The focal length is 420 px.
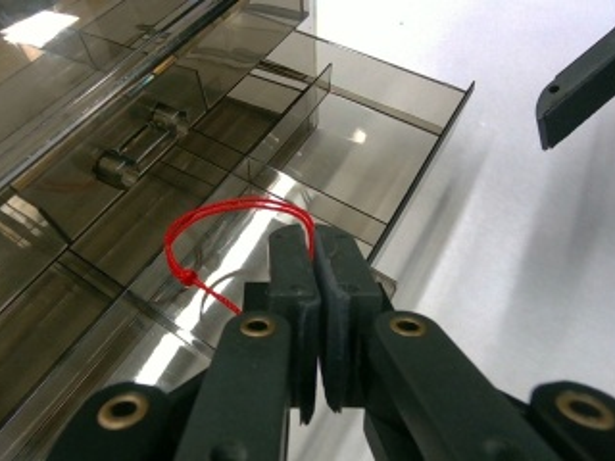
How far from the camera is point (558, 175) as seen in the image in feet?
0.775

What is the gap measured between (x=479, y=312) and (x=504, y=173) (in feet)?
0.289

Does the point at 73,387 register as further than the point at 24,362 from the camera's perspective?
No

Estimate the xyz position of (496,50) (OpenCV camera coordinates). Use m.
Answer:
(0.133, -0.127, 0.304)

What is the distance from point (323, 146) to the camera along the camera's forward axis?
25.4 centimetres

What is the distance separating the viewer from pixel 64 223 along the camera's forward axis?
4.79 inches

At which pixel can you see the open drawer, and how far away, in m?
(406, 145), 0.254 m

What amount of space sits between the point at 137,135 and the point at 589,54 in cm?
15.4

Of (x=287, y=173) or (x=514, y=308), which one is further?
(x=287, y=173)

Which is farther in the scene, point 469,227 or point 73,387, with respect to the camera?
point 469,227

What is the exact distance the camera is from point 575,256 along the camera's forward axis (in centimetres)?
20.7

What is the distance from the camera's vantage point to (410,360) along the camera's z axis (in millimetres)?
62

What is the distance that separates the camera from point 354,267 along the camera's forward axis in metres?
0.085

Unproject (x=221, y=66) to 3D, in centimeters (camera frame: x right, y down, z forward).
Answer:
(-3.3, -6.3, 15.7)

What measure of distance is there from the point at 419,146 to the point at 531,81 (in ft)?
0.318

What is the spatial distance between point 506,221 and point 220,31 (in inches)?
6.49

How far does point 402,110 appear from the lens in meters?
0.208

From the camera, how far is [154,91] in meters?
0.132
